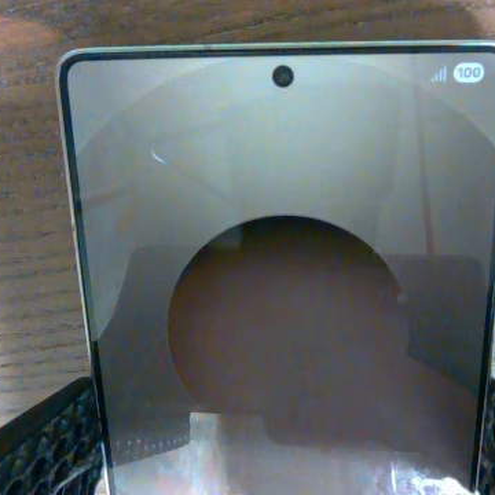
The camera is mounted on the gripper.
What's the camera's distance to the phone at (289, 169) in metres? 0.080 meters.
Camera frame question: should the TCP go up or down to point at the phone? Up.
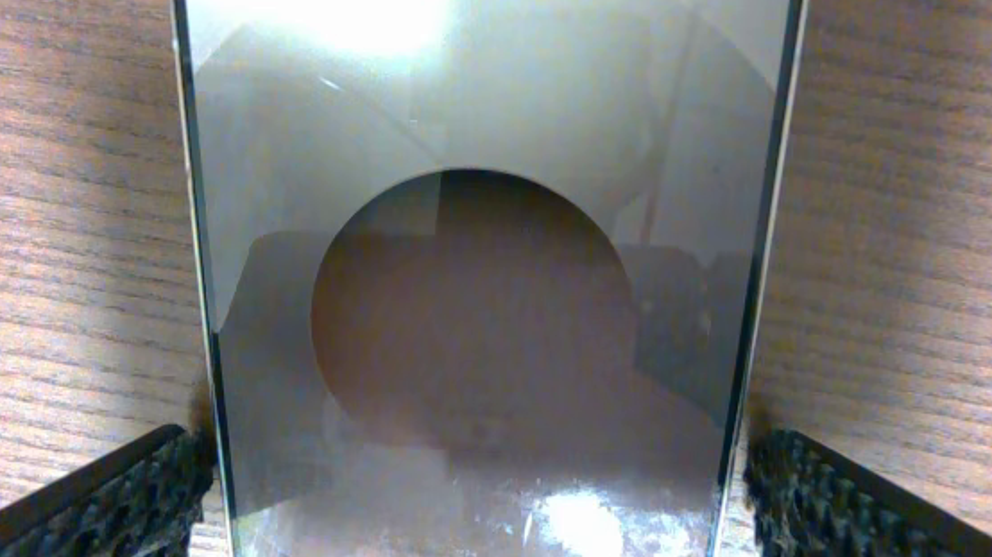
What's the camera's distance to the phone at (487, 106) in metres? 0.080 meters.
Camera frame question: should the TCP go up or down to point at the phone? Up.
